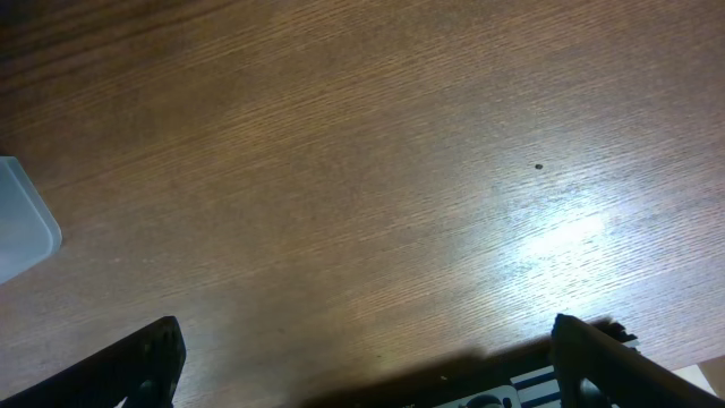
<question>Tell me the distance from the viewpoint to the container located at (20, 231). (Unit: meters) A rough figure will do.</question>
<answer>The container located at (20, 231) appears at a camera distance of 0.27 meters.</answer>
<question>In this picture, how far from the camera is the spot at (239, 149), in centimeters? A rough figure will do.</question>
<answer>In camera coordinates, the spot at (239, 149) has a depth of 26 centimeters.</answer>
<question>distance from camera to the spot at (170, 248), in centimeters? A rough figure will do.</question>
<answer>The spot at (170, 248) lies at roughly 27 centimeters from the camera.</answer>
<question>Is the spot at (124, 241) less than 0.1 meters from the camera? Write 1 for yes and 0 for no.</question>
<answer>0</answer>
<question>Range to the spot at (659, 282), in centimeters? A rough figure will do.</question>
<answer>From where the picture was taken, the spot at (659, 282) is about 29 centimeters away.</answer>
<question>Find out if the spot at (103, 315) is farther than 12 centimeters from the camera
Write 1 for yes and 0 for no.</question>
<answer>1</answer>
